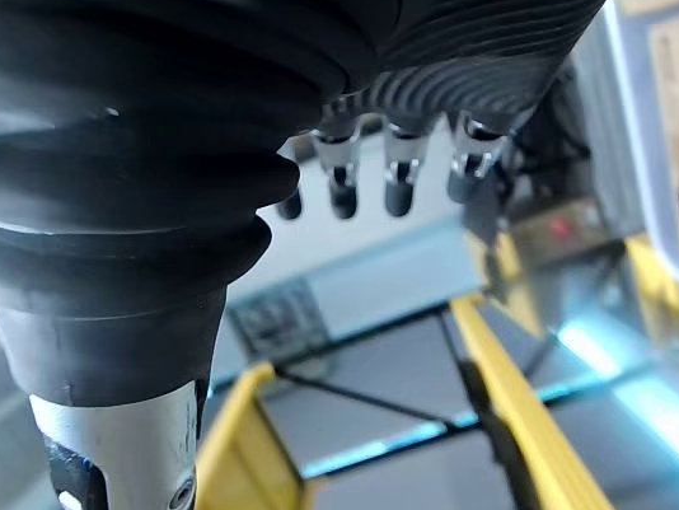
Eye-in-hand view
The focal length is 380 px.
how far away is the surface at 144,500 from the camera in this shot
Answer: 80 mm.
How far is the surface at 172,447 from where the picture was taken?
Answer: 84 mm.
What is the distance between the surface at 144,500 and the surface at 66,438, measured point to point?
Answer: 20 mm.
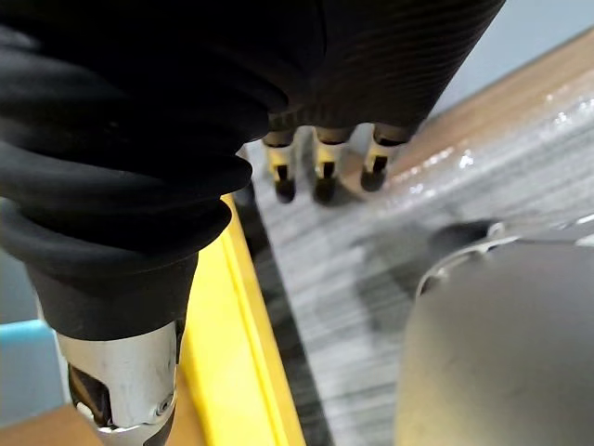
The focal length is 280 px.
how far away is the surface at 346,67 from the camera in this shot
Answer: 74 mm.
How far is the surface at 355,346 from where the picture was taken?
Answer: 604 mm.
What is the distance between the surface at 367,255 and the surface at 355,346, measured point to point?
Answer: 198 mm.
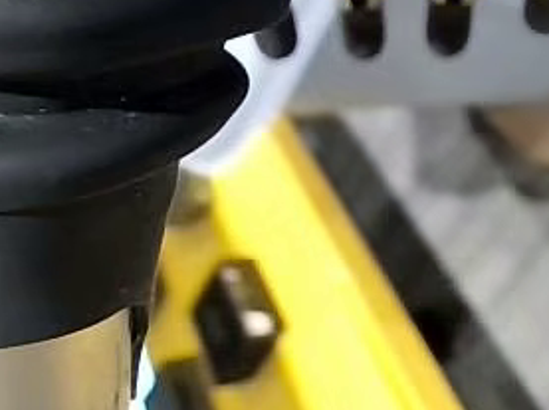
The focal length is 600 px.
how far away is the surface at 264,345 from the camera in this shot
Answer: 725 mm.
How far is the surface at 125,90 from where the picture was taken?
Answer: 63 mm.
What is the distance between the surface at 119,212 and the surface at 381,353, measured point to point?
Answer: 592 mm.
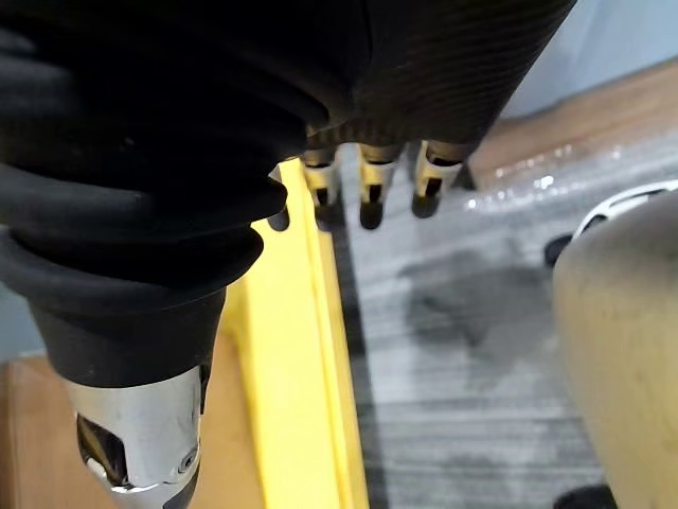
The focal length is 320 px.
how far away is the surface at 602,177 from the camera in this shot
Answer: 485 mm.
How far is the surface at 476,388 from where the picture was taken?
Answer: 560 mm.
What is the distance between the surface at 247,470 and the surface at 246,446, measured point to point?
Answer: 34 mm.
